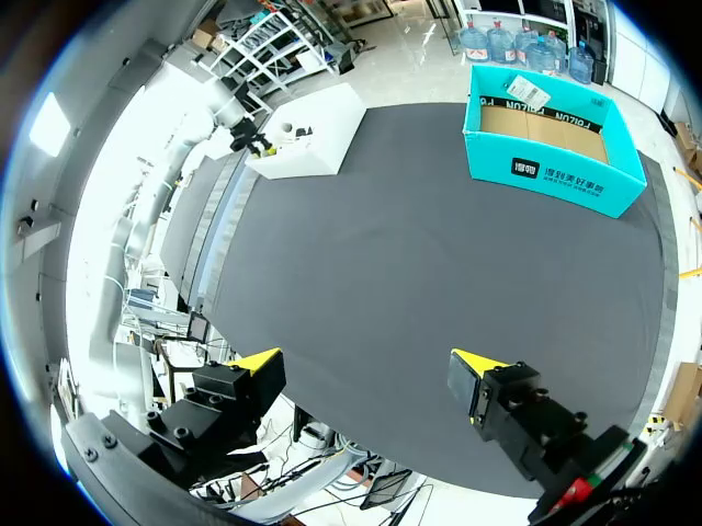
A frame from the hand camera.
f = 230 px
In this photo, does point x=385, y=406 lie less than 0.74 metres from the point the shot was taken from? Answer yes or no.

Yes

Need depth of point x=279, y=456 from the camera.

1.396 metres

need distance point x=547, y=344 to point x=359, y=151

0.708 metres

